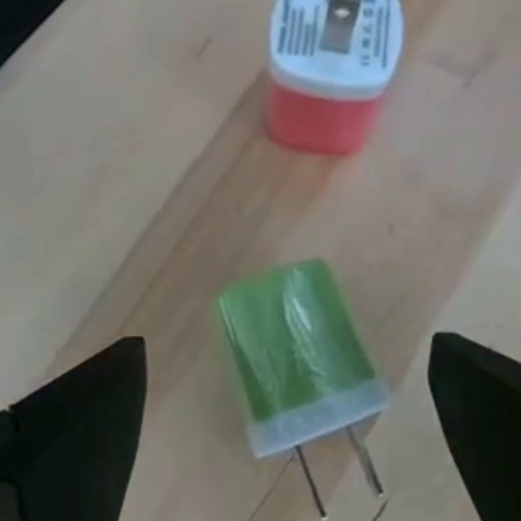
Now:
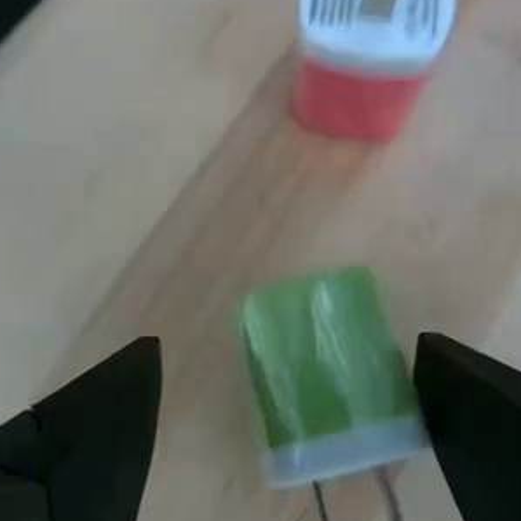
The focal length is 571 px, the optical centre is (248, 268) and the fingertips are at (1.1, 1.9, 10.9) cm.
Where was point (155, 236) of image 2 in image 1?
[145, 238]
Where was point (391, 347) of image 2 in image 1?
[352, 329]
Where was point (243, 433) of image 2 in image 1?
[230, 410]
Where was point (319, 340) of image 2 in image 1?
[290, 325]
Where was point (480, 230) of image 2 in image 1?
[432, 229]
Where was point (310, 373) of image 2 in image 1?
[284, 353]
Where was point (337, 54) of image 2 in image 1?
[302, 80]
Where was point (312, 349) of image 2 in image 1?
[285, 333]
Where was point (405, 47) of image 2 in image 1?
[361, 75]
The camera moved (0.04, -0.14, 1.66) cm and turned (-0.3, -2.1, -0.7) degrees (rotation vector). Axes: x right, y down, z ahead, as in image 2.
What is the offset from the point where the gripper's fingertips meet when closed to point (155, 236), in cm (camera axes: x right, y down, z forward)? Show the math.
Same point in image 1: (145, 238)
Lens distortion: small, but the parallax is too slight for a reliable depth
Depth by eye ≈ 13.3 cm
Right of the camera = (x − centre x) × depth / focal length = (155 − 248) × 13.3 / 571 = -2.2 cm
Down from the camera = (y − centre y) × depth / focal length = (236 − 268) × 13.3 / 571 = -0.7 cm
Offset = (right, down, depth) − fingertips = (-2.2, -0.7, 13.3) − (1.1, 1.9, 10.9) = (-3.3, -2.6, 2.4) cm
If I closed now, would that point be between the fingertips? no
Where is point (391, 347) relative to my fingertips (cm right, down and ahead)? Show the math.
Same point in image 1: (352, 329)
Lens distortion: small
Without the rotation = (352, 329) rotated by (0.3, 2.1, 0.7) degrees = (373, 328)
Disparity in y = 328 − 347 = -19 px
Pixels from centre = 328 − 268 = 60 px
Depth = (focal length × move down − pixels from centre × move ahead) / disparity = (571 × (-0.14) − 60 × 1.66) / (-19) = (-79.94 − 99.6) / (-19) = -179.54 / (-19) = 9.4 cm
Right of the camera = (x − centre x) × depth / focal length = (391 − 248) × 9.4 / 571 = 2.4 cm
Down from the camera = (y − centre y) × depth / focal length = (347 − 268) × 9.4 / 571 = 1.3 cm
Offset = (right, down, depth) − fingertips = (2.4, 1.3, 9.4) − (1.1, 1.9, 10.9) = (1.3, -0.6, -1.5) cm
If I closed now, would that point be between the fingertips? maybe
